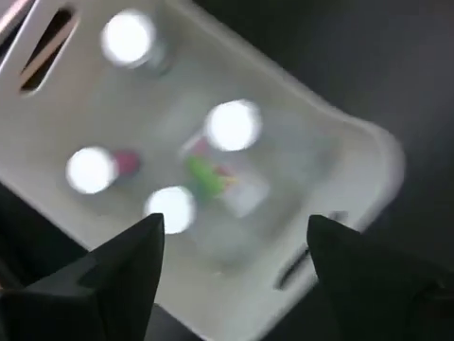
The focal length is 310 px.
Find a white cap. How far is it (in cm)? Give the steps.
Location: (92, 170)
Opposite edges: (73, 188), (108, 152)
Apparent size = sqrt((108 - 73)^2 + (188 - 152)^2) = 50 px
Physical size ≈ 3.1 cm
Distance from the camera = focal length * physical size / apparent size = 310 * 3.1 / 50 = 19.2 cm
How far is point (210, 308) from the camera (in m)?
0.176
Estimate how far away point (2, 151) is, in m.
0.184
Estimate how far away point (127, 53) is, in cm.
17.0
